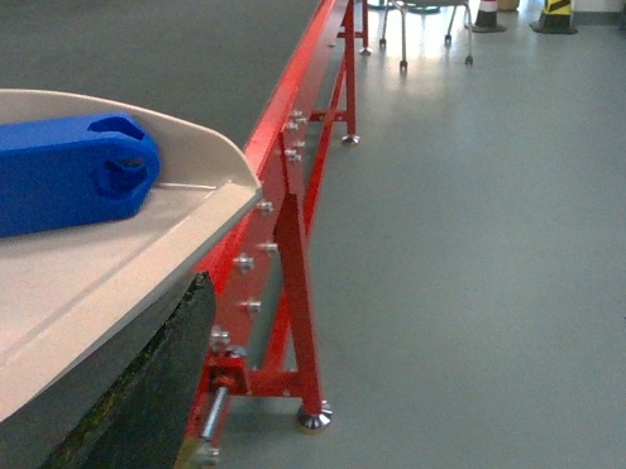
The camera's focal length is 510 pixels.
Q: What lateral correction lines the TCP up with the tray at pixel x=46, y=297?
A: Around 155 millimeters left.
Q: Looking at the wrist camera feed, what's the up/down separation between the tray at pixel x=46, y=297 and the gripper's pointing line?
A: Roughly 89 millimeters down.
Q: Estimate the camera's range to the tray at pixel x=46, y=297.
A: Somewhere near 224 millimeters.
